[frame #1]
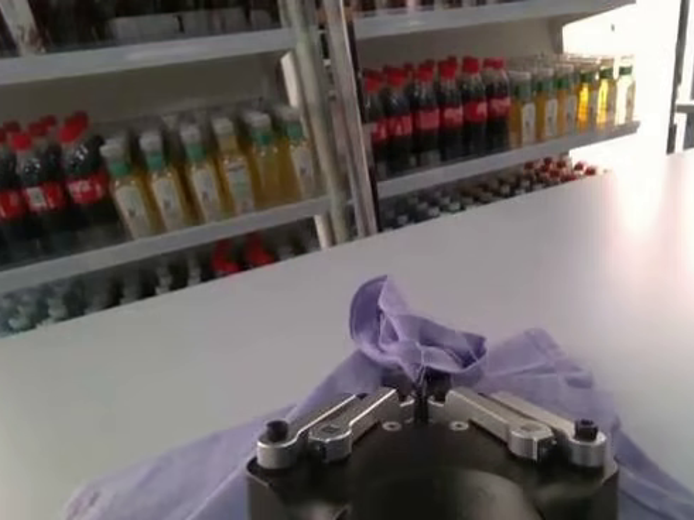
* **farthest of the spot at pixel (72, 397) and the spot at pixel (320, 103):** the spot at pixel (320, 103)
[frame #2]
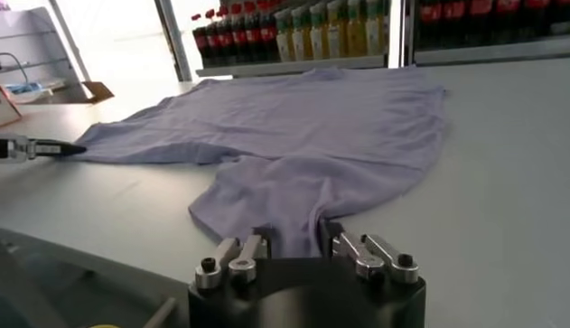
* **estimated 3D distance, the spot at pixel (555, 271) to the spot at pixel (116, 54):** 307.9 cm
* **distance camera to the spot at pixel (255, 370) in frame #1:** 36.4 cm
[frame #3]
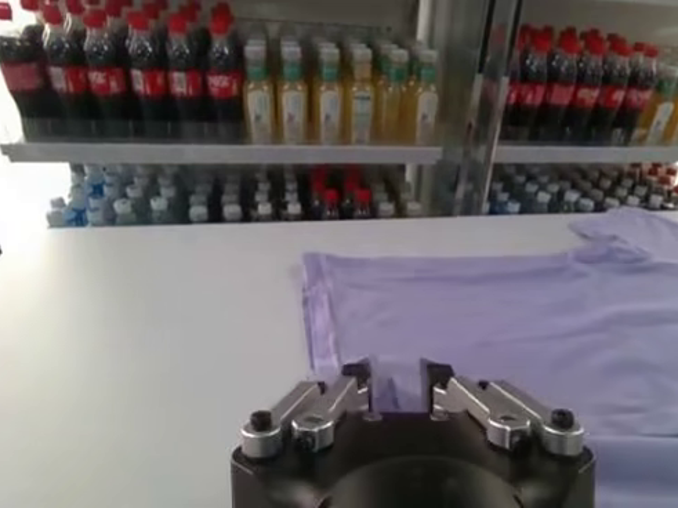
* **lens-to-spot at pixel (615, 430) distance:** 27.3 cm
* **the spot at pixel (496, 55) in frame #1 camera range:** 151.8 cm
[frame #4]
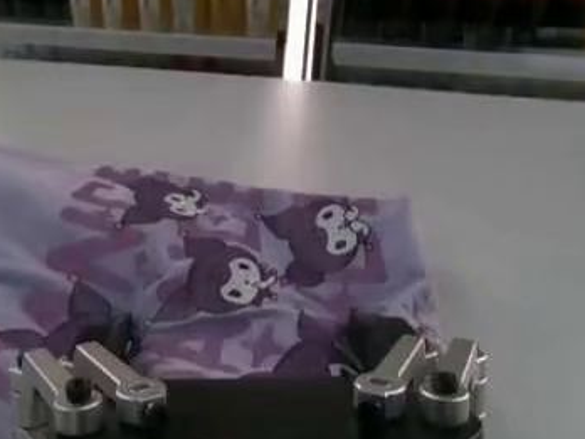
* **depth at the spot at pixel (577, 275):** 31.3 cm
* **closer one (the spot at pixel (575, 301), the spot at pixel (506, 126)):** the spot at pixel (575, 301)
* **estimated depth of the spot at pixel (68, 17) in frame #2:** 258.6 cm
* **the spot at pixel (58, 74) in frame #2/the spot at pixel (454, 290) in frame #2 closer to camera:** the spot at pixel (454, 290) in frame #2
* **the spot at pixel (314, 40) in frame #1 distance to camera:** 96.7 cm
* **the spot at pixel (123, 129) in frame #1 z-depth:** 109.8 cm
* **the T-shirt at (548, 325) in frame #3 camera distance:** 36.8 cm
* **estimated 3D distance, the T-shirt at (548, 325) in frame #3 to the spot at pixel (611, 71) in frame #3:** 93.9 cm
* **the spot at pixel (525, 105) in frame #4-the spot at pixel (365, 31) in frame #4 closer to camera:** the spot at pixel (525, 105) in frame #4
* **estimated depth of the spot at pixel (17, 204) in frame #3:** 155.1 cm
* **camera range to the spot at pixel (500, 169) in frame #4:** 42.0 cm
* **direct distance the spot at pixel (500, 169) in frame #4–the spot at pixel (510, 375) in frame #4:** 21.0 cm
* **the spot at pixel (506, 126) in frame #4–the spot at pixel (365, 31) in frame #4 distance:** 60.9 cm
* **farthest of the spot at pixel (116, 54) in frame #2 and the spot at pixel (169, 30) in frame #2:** the spot at pixel (116, 54) in frame #2
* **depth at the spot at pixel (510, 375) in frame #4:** 24.6 cm
